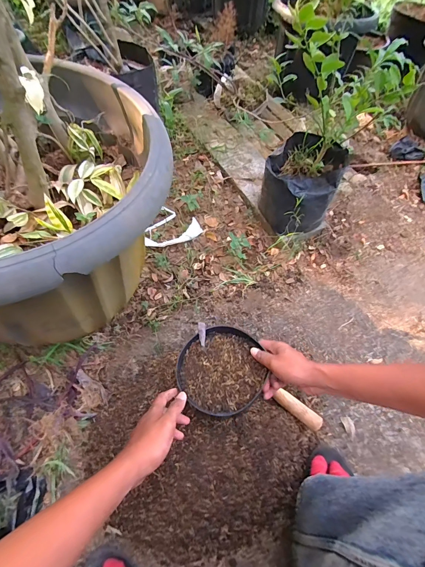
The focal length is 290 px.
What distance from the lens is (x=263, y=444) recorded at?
0.603 m

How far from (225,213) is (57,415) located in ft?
2.646

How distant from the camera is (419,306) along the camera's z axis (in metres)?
0.922

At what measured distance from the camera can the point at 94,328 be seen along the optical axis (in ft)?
2.221

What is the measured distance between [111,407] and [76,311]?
25.8 cm

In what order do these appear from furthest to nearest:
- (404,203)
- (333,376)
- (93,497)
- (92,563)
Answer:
(404,203) > (92,563) > (333,376) > (93,497)

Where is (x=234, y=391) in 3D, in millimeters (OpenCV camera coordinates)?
(41, 198, 538)

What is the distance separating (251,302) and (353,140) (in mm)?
1072

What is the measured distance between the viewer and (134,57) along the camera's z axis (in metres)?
1.205

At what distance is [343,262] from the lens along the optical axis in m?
0.985

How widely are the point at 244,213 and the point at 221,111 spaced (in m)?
0.667

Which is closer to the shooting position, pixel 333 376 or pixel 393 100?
pixel 333 376

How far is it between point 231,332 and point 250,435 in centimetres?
21.4

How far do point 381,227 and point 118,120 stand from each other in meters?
0.952

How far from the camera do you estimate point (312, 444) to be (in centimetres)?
68.2

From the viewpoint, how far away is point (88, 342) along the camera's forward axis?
2.511ft

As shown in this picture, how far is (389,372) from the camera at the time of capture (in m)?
0.414

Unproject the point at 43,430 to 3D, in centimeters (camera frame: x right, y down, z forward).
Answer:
(-34.6, 30.1, 60.2)

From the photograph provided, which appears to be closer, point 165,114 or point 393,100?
point 393,100

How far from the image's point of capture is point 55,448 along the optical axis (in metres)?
0.644

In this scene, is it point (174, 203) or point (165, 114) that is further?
point (165, 114)

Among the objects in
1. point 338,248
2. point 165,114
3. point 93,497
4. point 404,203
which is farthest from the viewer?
point 165,114

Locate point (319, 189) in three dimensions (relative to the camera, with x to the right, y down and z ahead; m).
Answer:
(0.317, -0.280, 0.874)
